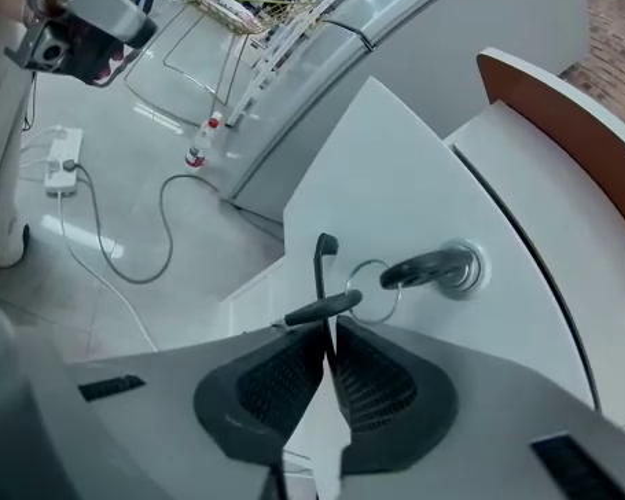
Q1. Estimate the camera's range to the surface at <190, 84>.
A1. Roughly 33.0 in

Q2. Estimate the camera's range to the surface at <327, 88>.
A2. Roughly 16.0 in

Q3. Estimate the camera's range to the surface at <149, 120>.
A3. Roughly 24.0 in

Q4. Estimate the camera's range to the surface at <307, 116>.
A4. Roughly 18.4 in

Q5. Estimate the camera's range to the surface at <205, 76>.
A5. Roughly 37.4 in

Q6. Estimate the camera's range to the surface at <256, 154>.
A6. Roughly 22.4 in

